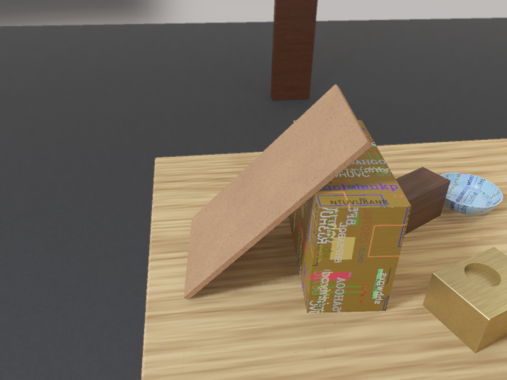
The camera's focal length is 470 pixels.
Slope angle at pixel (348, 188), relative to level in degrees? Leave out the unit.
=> 0
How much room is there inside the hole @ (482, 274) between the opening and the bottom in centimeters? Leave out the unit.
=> 0.5
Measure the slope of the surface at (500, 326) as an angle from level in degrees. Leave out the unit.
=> 90
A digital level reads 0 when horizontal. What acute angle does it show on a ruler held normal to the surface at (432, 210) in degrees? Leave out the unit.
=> 0
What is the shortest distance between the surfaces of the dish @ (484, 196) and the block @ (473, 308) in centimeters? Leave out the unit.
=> 8.7
